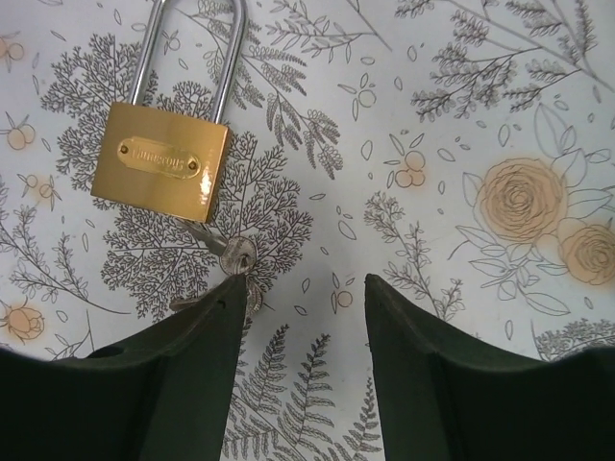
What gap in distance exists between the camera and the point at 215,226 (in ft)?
0.595

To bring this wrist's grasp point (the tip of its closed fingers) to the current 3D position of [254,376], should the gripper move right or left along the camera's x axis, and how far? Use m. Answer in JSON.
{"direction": "left", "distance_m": 0.024}

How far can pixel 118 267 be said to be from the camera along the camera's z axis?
0.607ft

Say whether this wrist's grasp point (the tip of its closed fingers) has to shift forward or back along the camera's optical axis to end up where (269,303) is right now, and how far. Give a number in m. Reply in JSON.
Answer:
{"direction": "forward", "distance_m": 0.031}

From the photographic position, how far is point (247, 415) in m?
0.181

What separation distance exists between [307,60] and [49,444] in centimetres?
17.5

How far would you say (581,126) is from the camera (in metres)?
0.169

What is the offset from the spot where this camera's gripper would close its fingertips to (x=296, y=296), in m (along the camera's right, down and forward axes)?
(-0.004, 0.010, 0.030)

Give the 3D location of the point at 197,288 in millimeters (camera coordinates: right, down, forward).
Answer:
(-53, 26, 182)

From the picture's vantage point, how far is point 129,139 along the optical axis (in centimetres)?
16.7

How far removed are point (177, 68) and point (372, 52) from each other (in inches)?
3.70

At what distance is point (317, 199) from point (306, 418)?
104 mm

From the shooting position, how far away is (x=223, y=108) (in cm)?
17.7

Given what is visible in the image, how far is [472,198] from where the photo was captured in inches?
6.81

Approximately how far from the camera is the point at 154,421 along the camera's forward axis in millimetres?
61

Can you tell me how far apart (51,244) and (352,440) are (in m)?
0.176

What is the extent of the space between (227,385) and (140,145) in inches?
4.42

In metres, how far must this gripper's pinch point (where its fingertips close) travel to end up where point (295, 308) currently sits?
0.034

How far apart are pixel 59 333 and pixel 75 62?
13.6 cm

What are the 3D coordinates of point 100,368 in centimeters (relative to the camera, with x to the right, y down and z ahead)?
(-2.6, 1.6, 4.6)

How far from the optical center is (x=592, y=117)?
0.554ft

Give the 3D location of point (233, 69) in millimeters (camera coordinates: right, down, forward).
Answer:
(-35, -77, 176)
